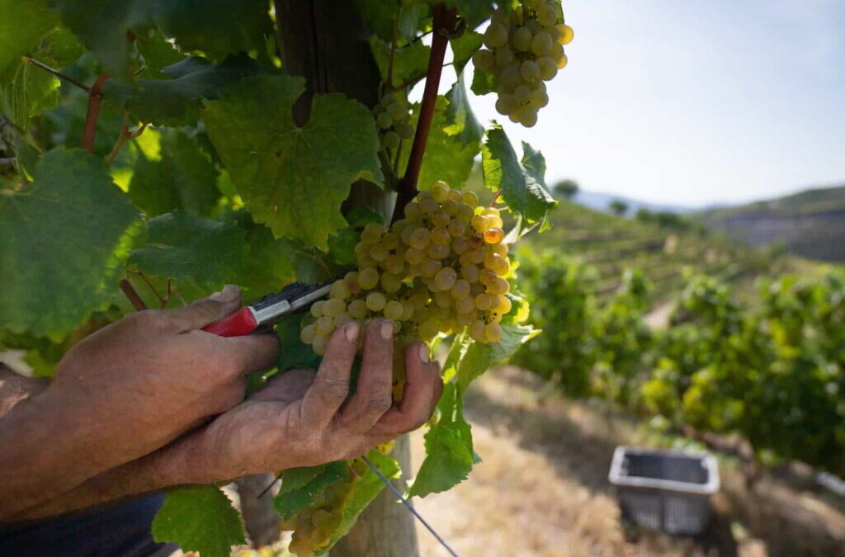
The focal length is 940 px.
Input: Along the viewing direction, how far away is the green grape leaf at (292, 154), in inches? Roughly is fine.
Output: 31
Input: For a two-finger grasp, how wide is the green grape leaf at (292, 154), in inches? Roughly is fine.
Output: 5
Input: Not the length, the width: how wide is the bunch of green grapes at (425, 273), in inches? Roughly is fine.
Output: 4
